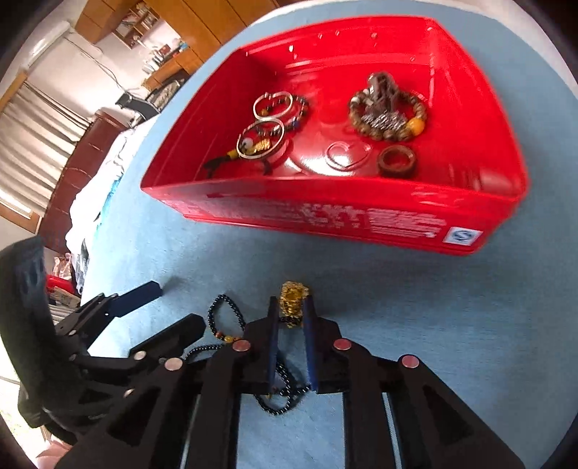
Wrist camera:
[INFO] camera range to the point at column 417, row 214: 7.9 centimeters
[INFO] camera range to the point at column 128, row 200: 31.5 centimeters
[INFO] camera range to the point at column 367, row 366: 6.5 centimeters
[INFO] camera range to the point at column 153, row 167: 16.1 centimeters
[INFO] camera range to the point at column 123, row 165: 102.7 centimeters
[INFO] camera range to the point at column 284, row 286: 13.3 centimeters
[INFO] viewer distance to the point at column 444, row 268: 10.5 centimeters
